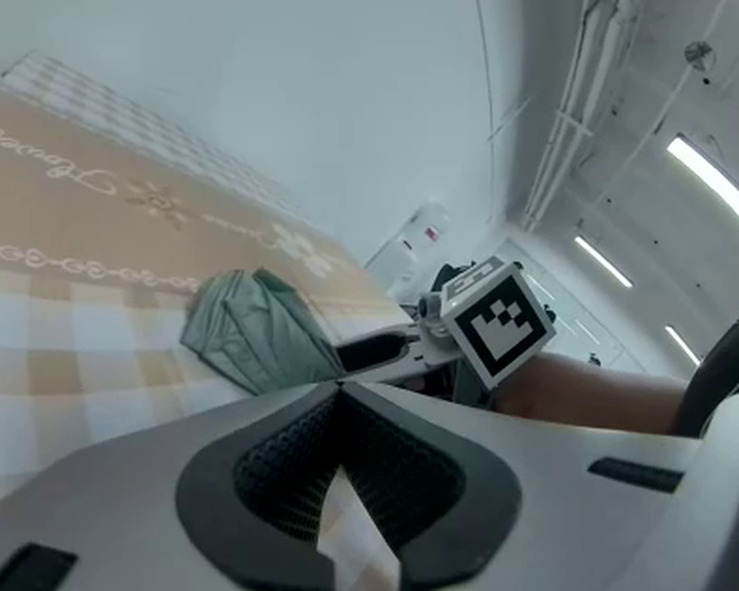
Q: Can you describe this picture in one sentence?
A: A gripper's-eye view shows a table with a checked, patterned tablecloth, a bundle of grey-green fabric, and another gripper carrying a cube with a black-and-white marker, in a white room with strip lights.
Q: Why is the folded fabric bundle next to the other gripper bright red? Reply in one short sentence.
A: It isn't red; it's a muted grey-green.
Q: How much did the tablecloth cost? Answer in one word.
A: Unknown
Q: Are the camera and the spot at (552, 131) separated by more than 1 m? (Y/N)
A: Y
Q: Are the camera and the spot at (354, 195) more than 0.6 m apart? (Y/N)
A: Y
Q: Tell me the distance from the viewpoint to the point near (255, 330). (in meters)
A: 0.21 m
